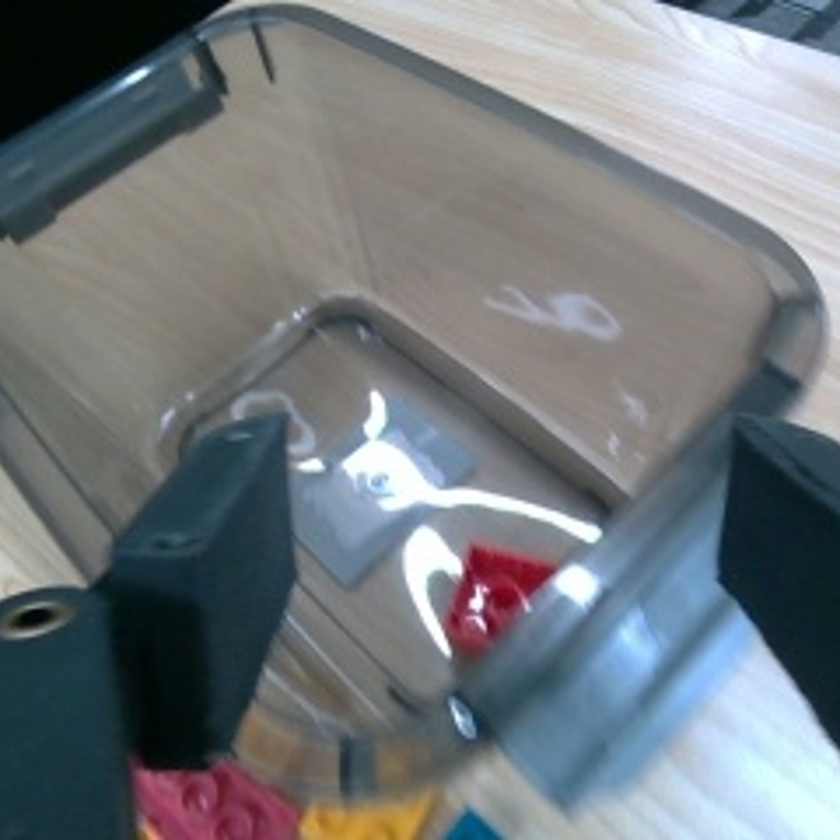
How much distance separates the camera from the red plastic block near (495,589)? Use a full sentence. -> The depth of the red plastic block near (495,589) is 10.2 inches.
